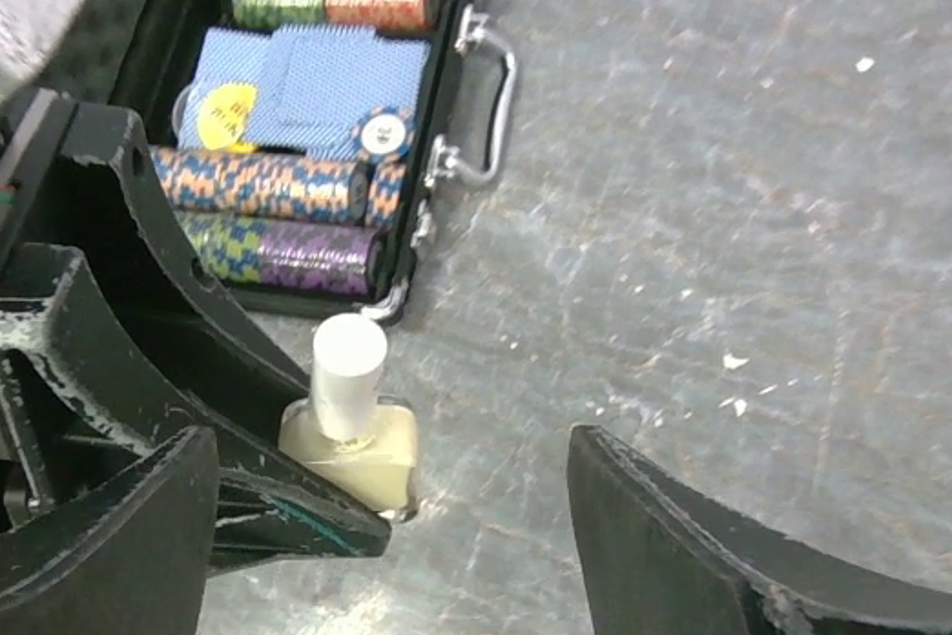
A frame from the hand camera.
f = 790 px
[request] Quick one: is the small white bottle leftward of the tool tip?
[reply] Yes.
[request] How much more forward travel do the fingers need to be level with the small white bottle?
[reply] That'd be 0.021 m.
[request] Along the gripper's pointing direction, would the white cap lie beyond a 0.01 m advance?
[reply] Yes.
